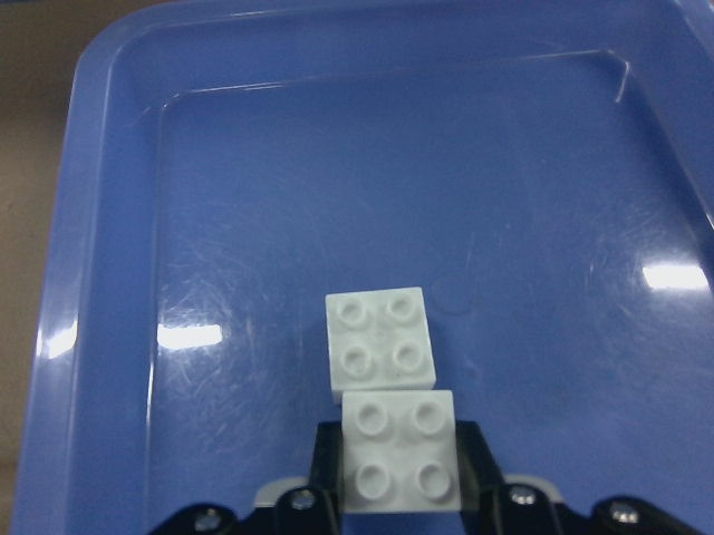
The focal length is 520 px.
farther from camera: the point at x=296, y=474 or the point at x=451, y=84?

point at x=451, y=84

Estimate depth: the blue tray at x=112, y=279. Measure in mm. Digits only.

178

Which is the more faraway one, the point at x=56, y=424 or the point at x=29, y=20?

point at x=29, y=20

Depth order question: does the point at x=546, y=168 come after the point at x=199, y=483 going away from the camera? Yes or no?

Yes

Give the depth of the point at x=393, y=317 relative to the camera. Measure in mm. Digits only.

165

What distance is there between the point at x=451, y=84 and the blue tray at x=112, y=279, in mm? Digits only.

167

